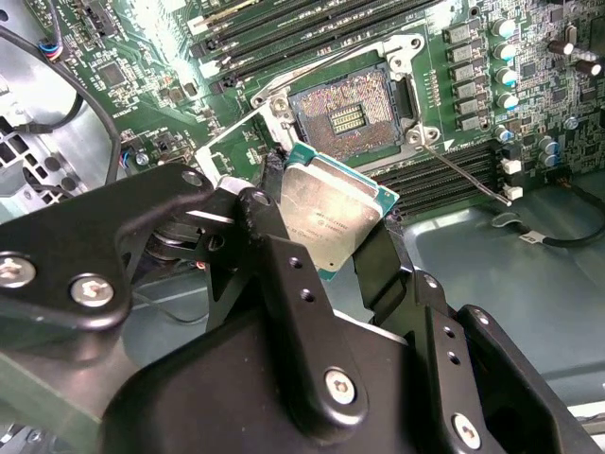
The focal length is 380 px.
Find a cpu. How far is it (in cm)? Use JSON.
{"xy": [333, 218], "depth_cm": 14.6}
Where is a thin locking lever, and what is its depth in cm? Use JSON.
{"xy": [476, 183], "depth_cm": 24.8}
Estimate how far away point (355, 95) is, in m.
0.219
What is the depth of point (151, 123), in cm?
23.3
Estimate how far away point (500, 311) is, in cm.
20.0
